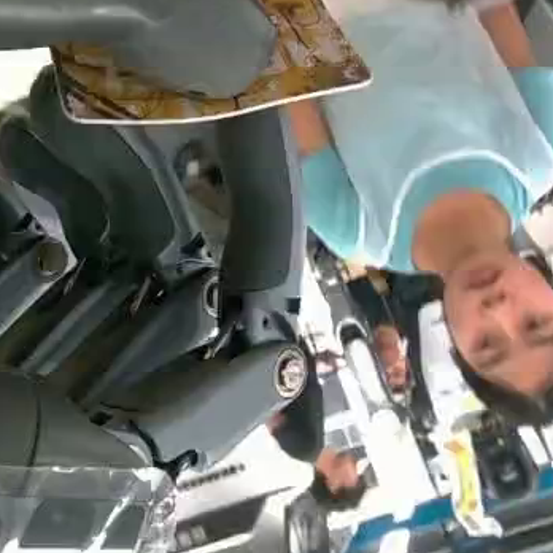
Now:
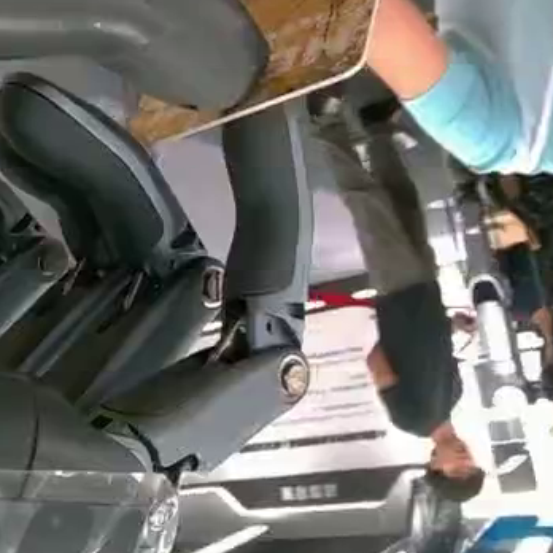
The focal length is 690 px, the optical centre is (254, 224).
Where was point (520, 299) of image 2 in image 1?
[380, 334]
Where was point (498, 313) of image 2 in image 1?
[364, 349]
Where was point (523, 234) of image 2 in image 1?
[369, 272]
